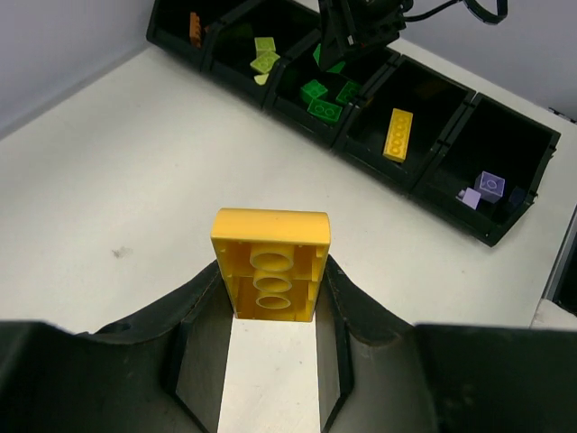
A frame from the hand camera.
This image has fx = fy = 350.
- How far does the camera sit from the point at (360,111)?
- Estimated at 46.0 cm.
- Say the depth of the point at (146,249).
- Its depth is about 42.3 cm.
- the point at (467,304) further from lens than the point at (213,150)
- No.
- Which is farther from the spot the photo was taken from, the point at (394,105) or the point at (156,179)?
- The point at (394,105) is further away.
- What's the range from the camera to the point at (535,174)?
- Estimated at 42.0 cm.
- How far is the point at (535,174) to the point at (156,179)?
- ~47.7 cm
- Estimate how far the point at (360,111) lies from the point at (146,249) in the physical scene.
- 32.1 cm or so.
